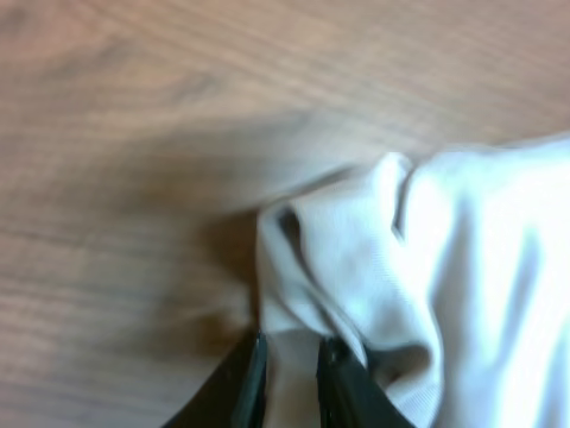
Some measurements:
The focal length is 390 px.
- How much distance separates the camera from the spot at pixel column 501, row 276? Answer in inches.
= 5.1
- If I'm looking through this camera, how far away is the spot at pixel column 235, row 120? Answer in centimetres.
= 12.3
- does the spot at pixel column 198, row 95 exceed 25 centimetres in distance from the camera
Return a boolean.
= False
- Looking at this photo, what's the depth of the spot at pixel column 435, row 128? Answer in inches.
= 5.1
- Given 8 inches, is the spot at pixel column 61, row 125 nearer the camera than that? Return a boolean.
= True
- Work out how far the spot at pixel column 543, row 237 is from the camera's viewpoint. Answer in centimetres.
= 13.3
